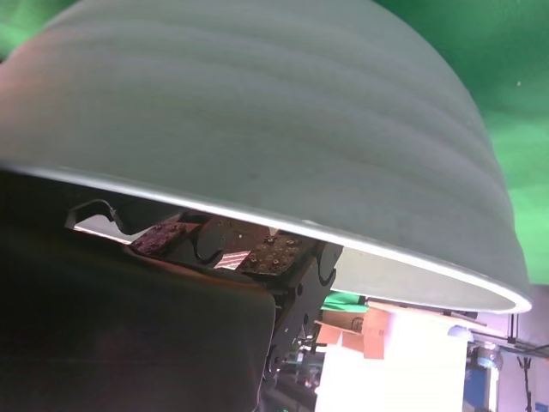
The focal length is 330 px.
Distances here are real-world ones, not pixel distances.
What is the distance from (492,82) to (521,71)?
0.036 ft

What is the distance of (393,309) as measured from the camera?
2.28m

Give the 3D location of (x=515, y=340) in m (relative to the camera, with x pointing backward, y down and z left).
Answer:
(-2.119, 0.870, -1.526)

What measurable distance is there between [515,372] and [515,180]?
4961mm

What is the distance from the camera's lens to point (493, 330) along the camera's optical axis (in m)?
2.02

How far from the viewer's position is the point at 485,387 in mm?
2410

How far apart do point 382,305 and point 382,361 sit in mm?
585

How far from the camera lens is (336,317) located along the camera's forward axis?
2538 mm

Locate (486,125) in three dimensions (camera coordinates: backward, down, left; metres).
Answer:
(-0.174, -0.042, -0.110)

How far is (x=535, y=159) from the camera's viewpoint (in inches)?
7.67

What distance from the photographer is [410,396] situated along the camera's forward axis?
2.26 m

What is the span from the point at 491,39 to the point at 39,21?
203 mm

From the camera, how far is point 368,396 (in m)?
2.48

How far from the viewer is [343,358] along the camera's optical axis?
277.0 centimetres

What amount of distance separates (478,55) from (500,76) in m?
0.02

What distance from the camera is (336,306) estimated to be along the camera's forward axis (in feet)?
4.13

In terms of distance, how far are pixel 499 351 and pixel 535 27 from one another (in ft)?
9.71

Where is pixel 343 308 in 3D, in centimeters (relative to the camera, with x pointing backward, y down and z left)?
(-128.0, 39.8, -25.0)
